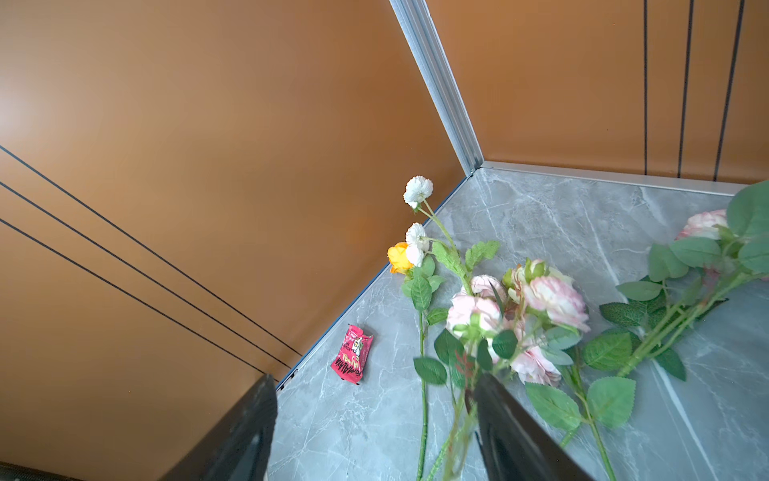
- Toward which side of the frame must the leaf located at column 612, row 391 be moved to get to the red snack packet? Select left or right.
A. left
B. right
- A
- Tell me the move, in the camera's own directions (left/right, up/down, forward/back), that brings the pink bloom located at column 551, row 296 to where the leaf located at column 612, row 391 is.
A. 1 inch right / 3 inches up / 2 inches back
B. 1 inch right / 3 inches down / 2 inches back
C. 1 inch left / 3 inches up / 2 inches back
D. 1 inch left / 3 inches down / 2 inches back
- B
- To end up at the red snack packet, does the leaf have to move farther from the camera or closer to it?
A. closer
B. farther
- B
